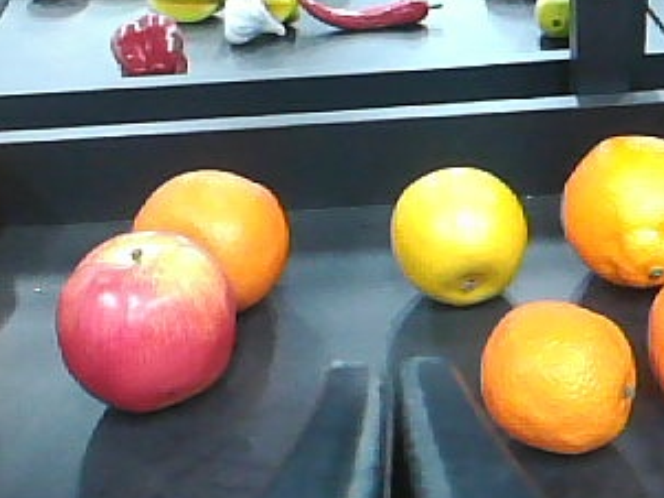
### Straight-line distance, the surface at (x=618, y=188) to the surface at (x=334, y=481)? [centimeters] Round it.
57 centimetres.

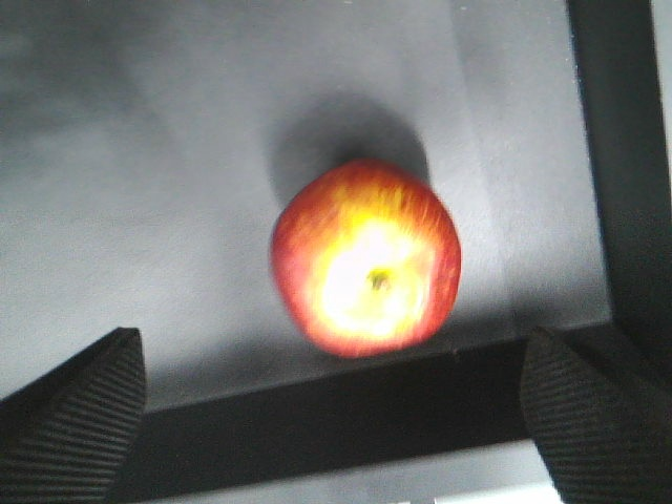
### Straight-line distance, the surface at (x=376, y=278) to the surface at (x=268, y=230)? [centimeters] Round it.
10 centimetres.

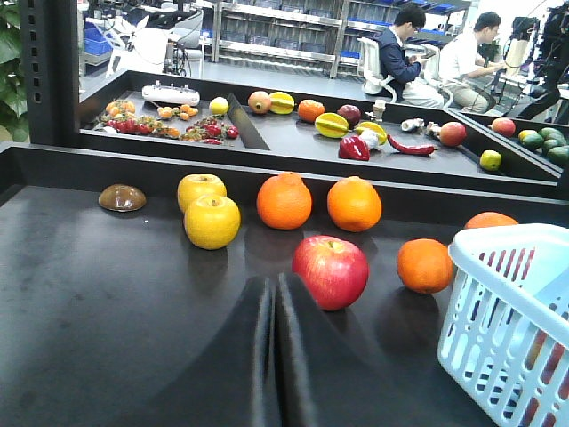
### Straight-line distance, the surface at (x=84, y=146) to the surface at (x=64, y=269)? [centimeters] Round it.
36 centimetres.

